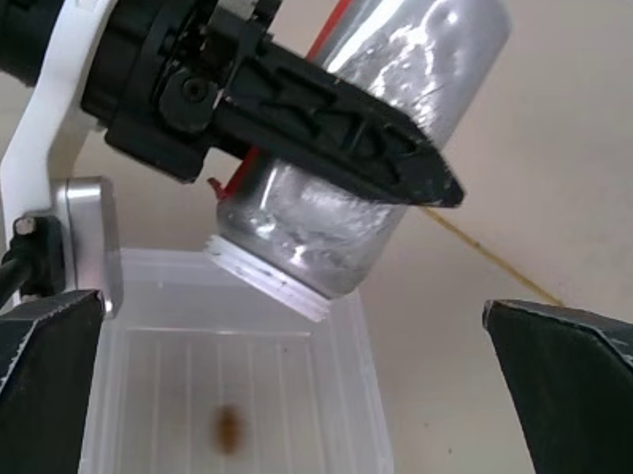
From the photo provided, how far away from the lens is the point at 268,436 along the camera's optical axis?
24.6 cm

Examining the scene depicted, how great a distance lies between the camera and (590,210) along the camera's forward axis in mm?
394

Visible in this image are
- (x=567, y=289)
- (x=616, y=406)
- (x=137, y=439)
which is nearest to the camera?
(x=616, y=406)

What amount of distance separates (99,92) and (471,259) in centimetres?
23.6

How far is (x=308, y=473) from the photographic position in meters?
0.238

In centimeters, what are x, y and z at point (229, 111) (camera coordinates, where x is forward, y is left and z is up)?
(15.4, 2.2, 3.1)

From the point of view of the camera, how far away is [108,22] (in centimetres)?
14.7

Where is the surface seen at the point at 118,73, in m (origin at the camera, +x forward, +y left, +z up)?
(0.151, 0.049, 0.041)

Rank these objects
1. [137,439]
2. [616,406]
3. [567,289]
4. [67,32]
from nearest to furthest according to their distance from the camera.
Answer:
[616,406] < [67,32] < [137,439] < [567,289]

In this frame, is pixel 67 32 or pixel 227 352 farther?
pixel 227 352

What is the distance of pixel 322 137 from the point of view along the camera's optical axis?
0.159 metres

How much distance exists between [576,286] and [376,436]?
161mm

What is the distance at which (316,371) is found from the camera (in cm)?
27.1

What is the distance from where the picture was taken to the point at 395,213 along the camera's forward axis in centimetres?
18.1

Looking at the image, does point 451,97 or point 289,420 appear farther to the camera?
point 289,420

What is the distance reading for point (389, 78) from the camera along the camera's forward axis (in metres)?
0.178

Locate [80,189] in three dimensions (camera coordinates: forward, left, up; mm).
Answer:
(151, 59, 12)

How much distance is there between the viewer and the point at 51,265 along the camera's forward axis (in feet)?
0.480

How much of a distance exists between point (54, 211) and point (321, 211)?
7.0cm

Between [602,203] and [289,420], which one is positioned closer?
[289,420]

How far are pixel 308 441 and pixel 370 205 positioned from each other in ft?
0.384

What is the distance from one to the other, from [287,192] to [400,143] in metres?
0.032

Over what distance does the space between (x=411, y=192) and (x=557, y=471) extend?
0.094 meters
